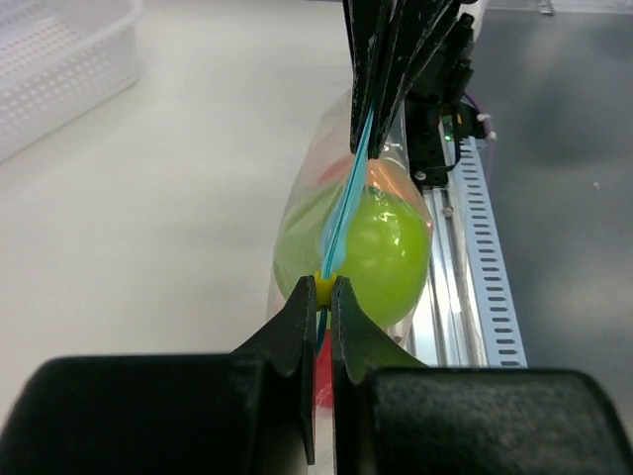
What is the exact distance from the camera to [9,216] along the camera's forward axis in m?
0.42

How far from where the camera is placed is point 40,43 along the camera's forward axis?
0.54 m

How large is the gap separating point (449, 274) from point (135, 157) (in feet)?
1.27

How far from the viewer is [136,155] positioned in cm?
46.2

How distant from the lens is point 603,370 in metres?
0.37

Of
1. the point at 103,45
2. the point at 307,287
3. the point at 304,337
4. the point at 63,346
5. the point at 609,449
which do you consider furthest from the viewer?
the point at 103,45

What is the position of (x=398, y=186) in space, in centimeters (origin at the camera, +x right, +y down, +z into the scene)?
(3.8, -2.6, 19.2)

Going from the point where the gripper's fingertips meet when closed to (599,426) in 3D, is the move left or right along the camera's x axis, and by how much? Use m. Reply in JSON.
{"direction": "right", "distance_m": 0.021}

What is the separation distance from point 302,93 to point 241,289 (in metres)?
0.28

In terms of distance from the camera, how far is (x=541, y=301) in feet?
1.32

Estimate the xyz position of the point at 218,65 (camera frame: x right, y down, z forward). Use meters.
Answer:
(-0.145, -0.241, 0.537)

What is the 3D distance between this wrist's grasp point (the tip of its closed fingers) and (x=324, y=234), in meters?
0.03

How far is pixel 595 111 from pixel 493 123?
15.4 cm

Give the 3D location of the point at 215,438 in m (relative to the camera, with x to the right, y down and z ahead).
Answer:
(-0.008, 0.016, 0.030)

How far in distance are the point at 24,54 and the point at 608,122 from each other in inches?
31.61

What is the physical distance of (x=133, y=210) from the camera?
429mm

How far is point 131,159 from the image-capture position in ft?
1.50

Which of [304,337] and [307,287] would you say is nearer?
[304,337]

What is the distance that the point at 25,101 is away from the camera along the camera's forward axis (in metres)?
0.40

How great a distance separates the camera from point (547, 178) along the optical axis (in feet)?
1.55

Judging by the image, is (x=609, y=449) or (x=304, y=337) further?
(x=304, y=337)

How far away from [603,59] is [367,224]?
2.057 ft

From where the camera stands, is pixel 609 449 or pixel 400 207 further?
pixel 400 207

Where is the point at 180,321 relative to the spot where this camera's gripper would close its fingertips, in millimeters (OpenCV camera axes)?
(-139, 62, 228)

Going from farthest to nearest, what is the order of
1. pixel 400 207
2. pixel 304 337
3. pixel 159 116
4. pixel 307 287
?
1. pixel 159 116
2. pixel 400 207
3. pixel 307 287
4. pixel 304 337

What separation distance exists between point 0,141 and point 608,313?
2.226 feet

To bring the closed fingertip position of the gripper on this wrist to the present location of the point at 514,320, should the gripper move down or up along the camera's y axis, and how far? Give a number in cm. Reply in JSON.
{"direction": "down", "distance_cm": 6.4}
